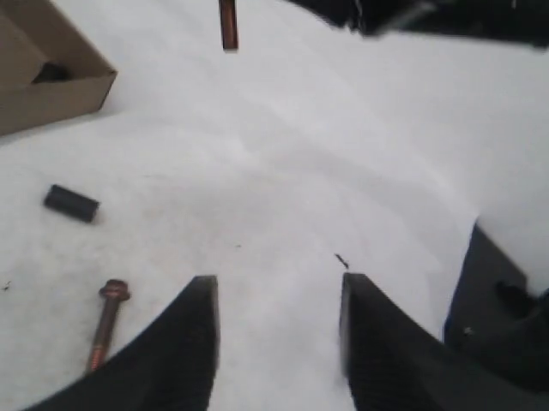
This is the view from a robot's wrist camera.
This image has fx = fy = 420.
Which would the camera see as farther away: the bolt at pixel column 107, row 323 or the point at column 401, row 80?
A. the bolt at pixel column 107, row 323
B. the point at column 401, row 80
Answer:
B
I want to know how far the point at column 27, row 12 is from the camera.
A. 36.9 centimeters
B. 71.2 centimeters
Answer:
A
Let me know the depth of the point at column 415, row 398.
A. 11.2 centimeters
B. 19.9 centimeters
C. 6.3 centimeters
D. 35.3 centimeters
Answer:
C
